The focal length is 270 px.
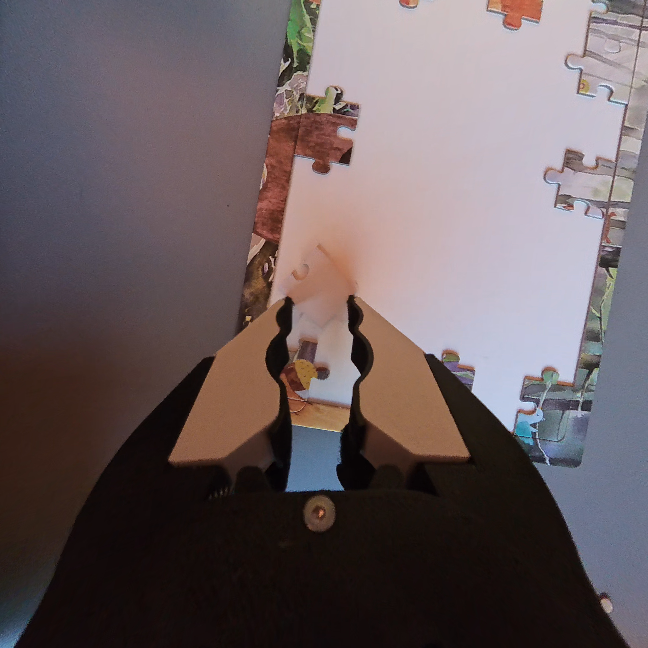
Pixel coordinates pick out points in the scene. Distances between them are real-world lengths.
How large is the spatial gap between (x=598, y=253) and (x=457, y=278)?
88mm

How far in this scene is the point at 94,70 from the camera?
149 mm

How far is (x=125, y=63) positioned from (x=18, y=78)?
5.7 cm

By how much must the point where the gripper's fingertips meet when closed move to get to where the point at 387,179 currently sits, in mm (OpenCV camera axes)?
(38, -70, 4)

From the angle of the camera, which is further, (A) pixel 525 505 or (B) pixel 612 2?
(B) pixel 612 2

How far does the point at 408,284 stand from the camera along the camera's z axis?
0.159m

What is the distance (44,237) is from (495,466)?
22.6 centimetres

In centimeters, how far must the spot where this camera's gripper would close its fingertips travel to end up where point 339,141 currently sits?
9.1

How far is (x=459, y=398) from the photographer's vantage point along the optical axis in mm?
78

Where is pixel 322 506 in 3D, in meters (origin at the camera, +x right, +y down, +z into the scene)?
(0.000, 0.035, 0.052)

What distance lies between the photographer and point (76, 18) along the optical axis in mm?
148

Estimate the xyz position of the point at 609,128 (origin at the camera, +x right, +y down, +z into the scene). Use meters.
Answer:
(0.170, -0.116, 0.162)

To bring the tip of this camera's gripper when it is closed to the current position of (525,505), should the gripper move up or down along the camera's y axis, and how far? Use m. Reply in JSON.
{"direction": "down", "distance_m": 0.050}

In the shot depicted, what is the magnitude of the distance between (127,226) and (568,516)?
12.20 inches

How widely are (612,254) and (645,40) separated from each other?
5.03 inches

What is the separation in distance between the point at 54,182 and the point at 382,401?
205mm

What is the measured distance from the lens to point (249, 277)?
0.508ft

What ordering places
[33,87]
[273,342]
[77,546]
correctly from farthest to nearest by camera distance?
[33,87] > [273,342] > [77,546]

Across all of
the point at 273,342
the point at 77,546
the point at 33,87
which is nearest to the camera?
the point at 77,546

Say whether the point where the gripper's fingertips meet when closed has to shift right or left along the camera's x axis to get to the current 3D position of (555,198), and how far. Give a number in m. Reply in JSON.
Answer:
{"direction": "right", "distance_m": 0.138}

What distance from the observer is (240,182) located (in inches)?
6.06

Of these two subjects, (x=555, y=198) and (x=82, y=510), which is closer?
(x=82, y=510)

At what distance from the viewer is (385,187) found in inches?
6.18

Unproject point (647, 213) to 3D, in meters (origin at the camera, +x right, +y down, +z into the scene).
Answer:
(0.194, -0.066, 0.163)

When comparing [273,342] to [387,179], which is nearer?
[273,342]

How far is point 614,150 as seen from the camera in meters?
0.162

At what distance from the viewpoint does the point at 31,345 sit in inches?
5.91
